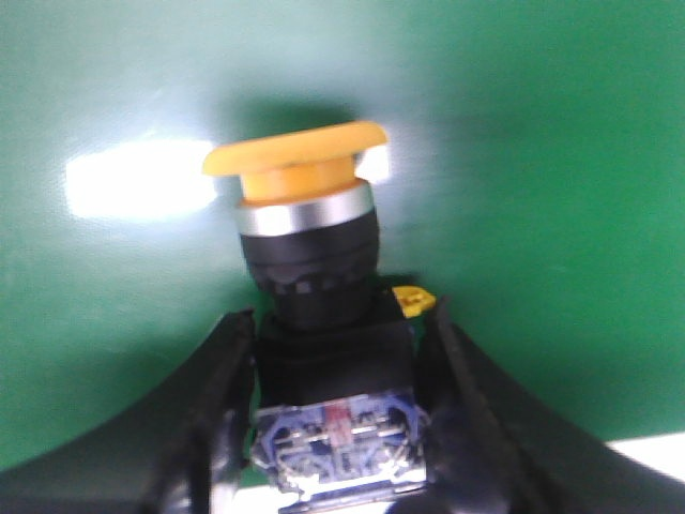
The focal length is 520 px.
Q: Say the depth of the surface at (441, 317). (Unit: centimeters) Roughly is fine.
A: Around 11 cm.
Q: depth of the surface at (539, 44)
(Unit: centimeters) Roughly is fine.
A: 13 cm, roughly.
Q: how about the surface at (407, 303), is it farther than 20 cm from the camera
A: no
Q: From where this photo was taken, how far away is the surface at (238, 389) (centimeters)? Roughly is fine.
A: I'd say 10 cm.
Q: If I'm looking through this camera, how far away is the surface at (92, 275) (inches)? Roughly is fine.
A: 5 in, roughly.
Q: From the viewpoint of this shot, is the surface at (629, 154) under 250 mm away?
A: yes
